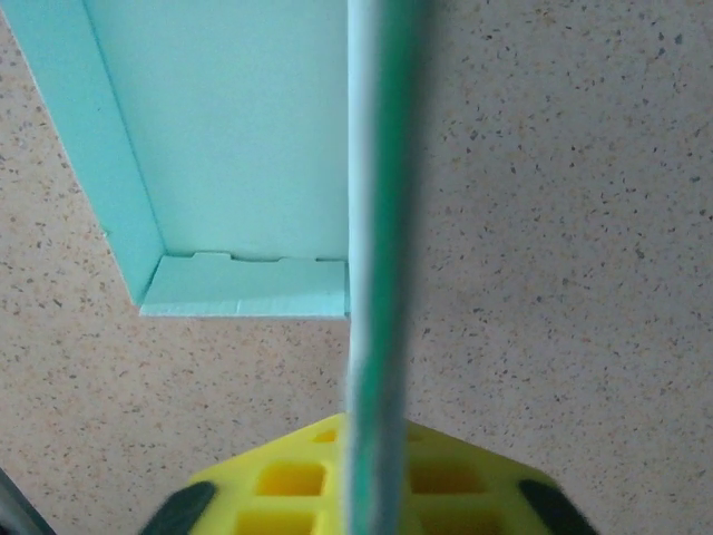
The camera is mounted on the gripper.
Query: How much should the end effector move right or left, up or down, and forward or back to get to the box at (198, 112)? Round it.
Result: 3 inches left, 2 inches up, 6 inches forward
